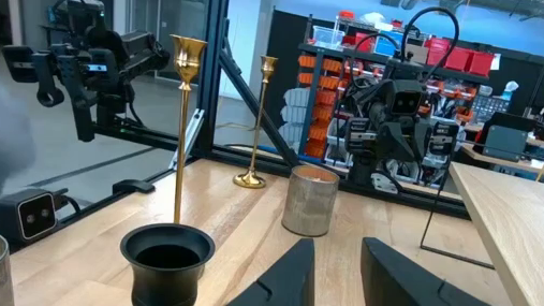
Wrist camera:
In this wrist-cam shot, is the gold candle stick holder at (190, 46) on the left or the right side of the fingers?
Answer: Going by the photo, left.
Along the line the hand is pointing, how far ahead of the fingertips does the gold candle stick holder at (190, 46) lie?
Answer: That'd be 9.1 inches.
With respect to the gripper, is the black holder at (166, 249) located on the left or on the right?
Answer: Going by the photo, left.
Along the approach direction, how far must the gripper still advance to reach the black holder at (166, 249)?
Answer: 1.1 inches more.
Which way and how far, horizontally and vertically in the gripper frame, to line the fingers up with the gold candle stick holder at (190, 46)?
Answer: Move 4.3 inches to the left and 2.7 inches up.
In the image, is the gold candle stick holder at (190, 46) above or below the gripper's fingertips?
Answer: The gold candle stick holder at (190, 46) appears above the gripper's fingertips in the image.
